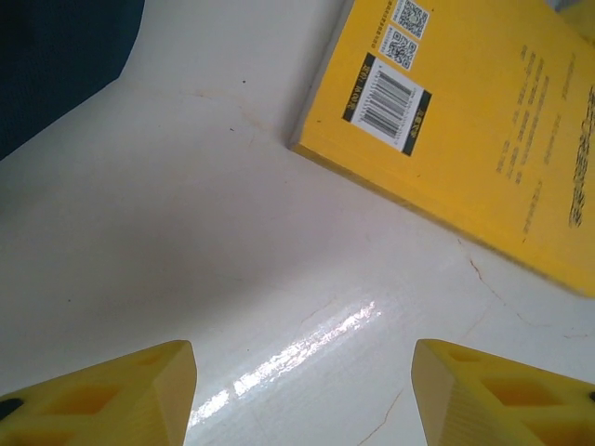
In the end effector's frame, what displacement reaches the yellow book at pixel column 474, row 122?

Right 9.0 cm, up 3.7 cm, forward 12.5 cm.

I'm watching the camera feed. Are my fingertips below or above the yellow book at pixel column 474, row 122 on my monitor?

Below.

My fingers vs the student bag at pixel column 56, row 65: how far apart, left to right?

Left 7.5 cm.

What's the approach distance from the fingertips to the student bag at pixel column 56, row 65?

4.9 cm.

